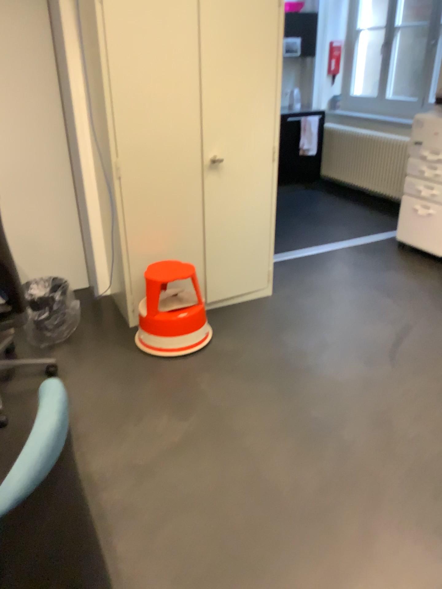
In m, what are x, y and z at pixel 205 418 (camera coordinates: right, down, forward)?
(-0.07, 0.59, 2.18)

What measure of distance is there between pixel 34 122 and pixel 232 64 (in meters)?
1.24

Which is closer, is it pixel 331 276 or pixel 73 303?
pixel 73 303

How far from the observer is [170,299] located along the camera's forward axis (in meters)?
2.69

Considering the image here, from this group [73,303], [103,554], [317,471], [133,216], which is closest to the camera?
[103,554]

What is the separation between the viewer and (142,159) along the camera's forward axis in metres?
2.57

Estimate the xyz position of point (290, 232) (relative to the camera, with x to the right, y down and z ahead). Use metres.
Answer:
(0.63, -0.50, 4.38)

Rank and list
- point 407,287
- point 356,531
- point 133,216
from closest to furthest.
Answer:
point 356,531 < point 133,216 < point 407,287

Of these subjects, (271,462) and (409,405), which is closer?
(271,462)

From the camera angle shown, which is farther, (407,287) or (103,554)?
(407,287)

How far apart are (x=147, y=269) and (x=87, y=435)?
914mm

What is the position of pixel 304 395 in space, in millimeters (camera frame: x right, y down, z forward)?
(401, 516, 2312)

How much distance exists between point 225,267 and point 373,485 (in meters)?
1.62

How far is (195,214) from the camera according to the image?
2848 millimetres

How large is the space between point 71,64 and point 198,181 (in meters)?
0.97

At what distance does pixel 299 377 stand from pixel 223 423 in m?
0.51

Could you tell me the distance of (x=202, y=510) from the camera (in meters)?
1.73

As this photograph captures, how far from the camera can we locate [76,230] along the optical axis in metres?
3.27

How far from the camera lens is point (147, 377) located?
2477 millimetres

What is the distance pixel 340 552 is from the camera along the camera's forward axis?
1575mm

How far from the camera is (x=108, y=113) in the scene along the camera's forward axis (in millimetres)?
2398

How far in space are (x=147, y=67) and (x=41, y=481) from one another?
2144mm

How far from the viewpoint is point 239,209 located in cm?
295
